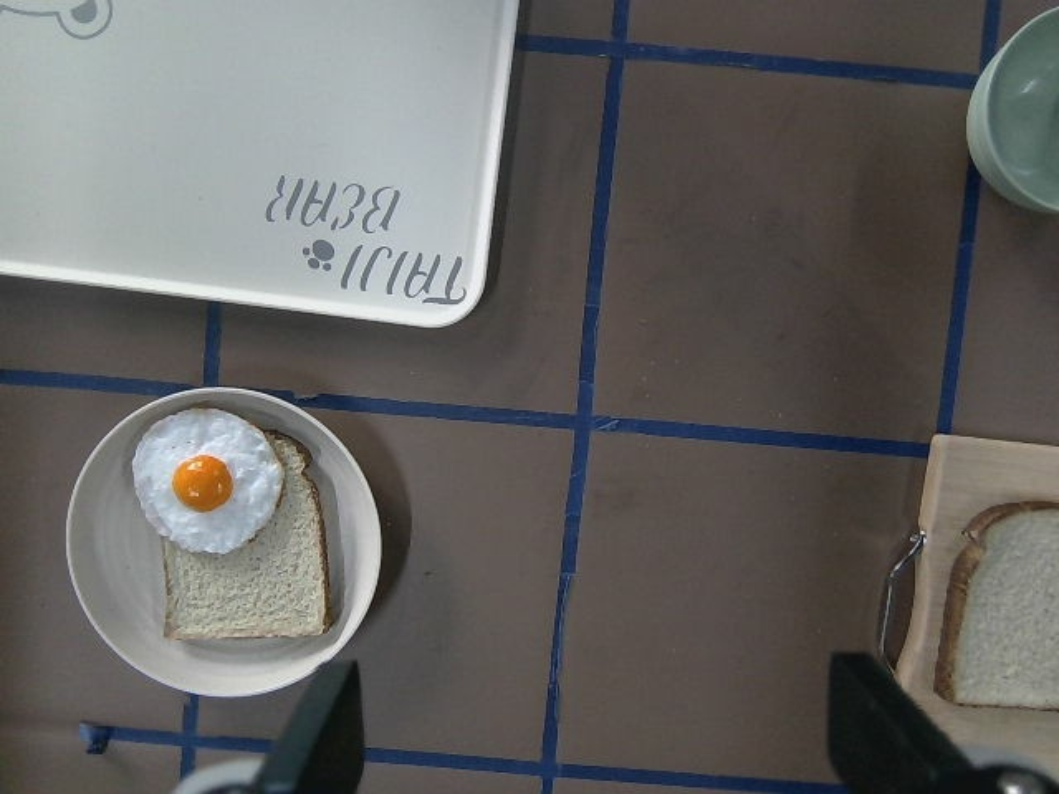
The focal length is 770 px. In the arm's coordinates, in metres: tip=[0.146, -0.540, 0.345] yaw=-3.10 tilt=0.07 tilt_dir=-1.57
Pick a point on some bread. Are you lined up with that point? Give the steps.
Bread: at (998, 652)
Where the gripper would land: (552, 475)
Gap right in the image ≈ 0.283 m
Gap up in the image ≈ -0.117 m
Image right, in the arm's axes = (cos(yaw), sin(yaw)) = (cos(-3.10), sin(-3.10)) = (-0.999, -0.042)
Image up, in the arm's axes = (-sin(yaw), cos(yaw)) = (0.042, -0.999)
Move = gap right × image right + gap up × image up = 0.283 × (-0.999, -0.042) + (-0.117) × (0.042, -0.999) = (-0.288, 0.105) m
New position = tip + move = (0.146, -0.540) + (-0.288, 0.105) = (-0.142, -0.435) m
Distance to move = √((-0.288)² + 0.105²) = 0.307 m
Lined up (within 0.02 m)? 0.307 ≥ 0.02, so no
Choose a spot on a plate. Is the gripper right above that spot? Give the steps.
Plate: at (111, 545)
Where the gripper would land: (552, 475)
Gap right in the image ≈ -0.288 m
Gap up in the image ≈ -0.040 m
Image right, in the arm's axes = (cos(yaw), sin(yaw)) = (cos(-3.10), sin(-3.10)) = (-0.999, -0.042)
Image up, in the arm's axes = (-sin(yaw), cos(yaw)) = (0.042, -0.999)
Move = gap right × image right + gap up × image up = -0.288 × (-0.999, -0.042) + (-0.040) × (0.042, -0.999) = (0.286, 0.052) m
New position = tip + move = (0.146, -0.540) + (0.286, 0.052) = (0.432, -0.488) m
Distance to move = √(0.286² + 0.052²) = 0.291 m
Lined up (within 0.02 m)? 0.291 ≥ 0.02, so no
